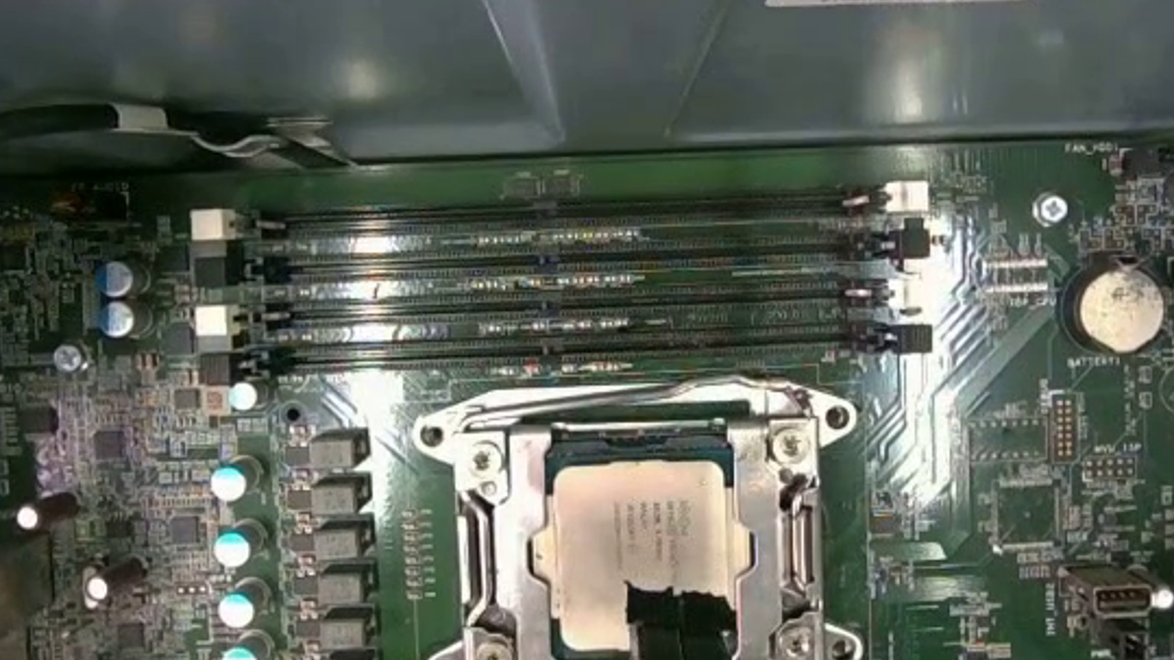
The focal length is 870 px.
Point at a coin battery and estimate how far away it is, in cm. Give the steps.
Location: (1118, 306)
Endpoints: (1068, 309), (1166, 309)
Size in the image = 1166 - 1068 = 98 px
Actual size ≈ 2.3 cm
Distance = focal length * actual size / size in the image = 870 * 2.3 / 98 = 20.4 cm
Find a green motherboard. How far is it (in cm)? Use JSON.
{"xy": [976, 443], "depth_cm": 20.6}
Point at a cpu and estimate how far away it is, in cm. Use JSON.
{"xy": [643, 523], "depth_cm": 19.6}
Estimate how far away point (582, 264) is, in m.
0.20
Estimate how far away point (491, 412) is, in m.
0.20
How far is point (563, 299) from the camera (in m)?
0.20
